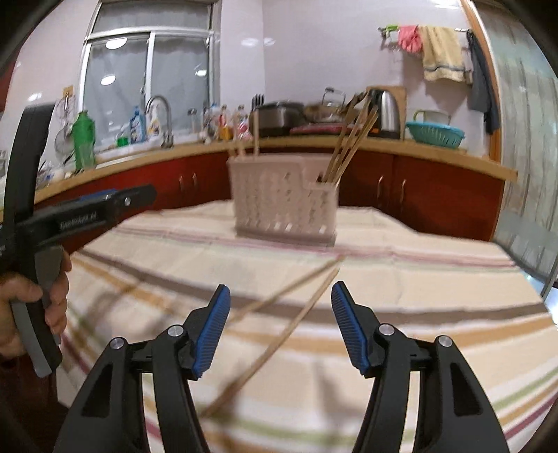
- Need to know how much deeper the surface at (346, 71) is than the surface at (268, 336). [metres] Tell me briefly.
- Around 0.841 meters deeper.
